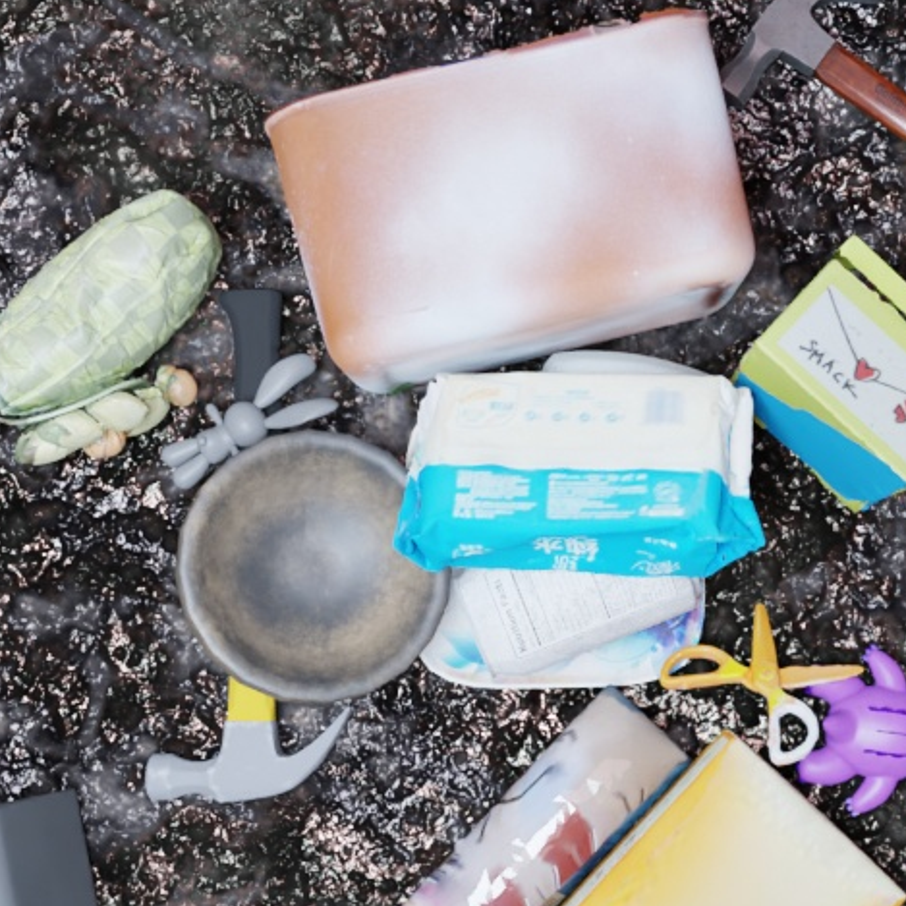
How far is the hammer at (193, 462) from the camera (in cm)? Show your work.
Edge pixels: (271, 290), (245, 801)
Physical size parallel to the image plane ≈ 32.2 cm
Apparent size = sqrt((271 - 245)^2 + (801 - 290)^2) = 512 px
Focal length ≈ 1770 px
Distance from the camera = focal length * physical size / apparent size = 1770 * 32.2 / 512 = 111.3 cm
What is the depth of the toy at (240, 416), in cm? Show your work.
Edge pixels: (160, 456), (314, 372)
Physical size parallel to the image plane ≈ 10.8 cm
Apparent size = sqrt((314 - 160)^2 + (456 - 372)^2) = 175 px
Distance from the camera = focal length * physical size / apparent size = 1770 * 10.8 / 175 = 109.2 cm
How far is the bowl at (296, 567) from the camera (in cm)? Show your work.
Edge pixels: (312, 430), (312, 702)
Physical size parallel to the image plane ≈ 16.4 cm
Apparent size = 702 - 430 = 272 px
Distance from the camera = focal length * physical size / apparent size = 1770 * 16.4 / 272 = 106.7 cm
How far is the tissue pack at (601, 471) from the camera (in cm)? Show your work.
Edge pixels: (396, 522), (762, 529)
Physical size parallel to the image plane ≈ 21.1 cm
Apparent size = sqrt((762 - 396)^2 + (529 - 522)^2) = 366 px
Distance from the camera = focal length * physical size / apparent size = 1770 * 21.1 / 366 = 102.0 cm
